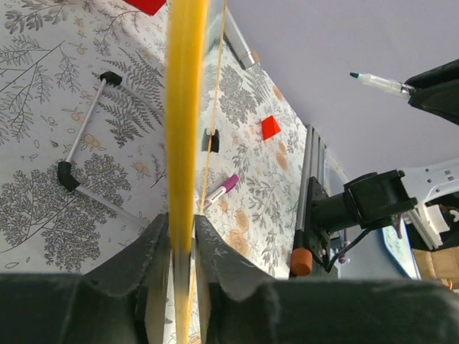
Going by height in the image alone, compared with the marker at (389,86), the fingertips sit lower.
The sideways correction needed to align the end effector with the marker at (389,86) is 15.8 centimeters to the right.
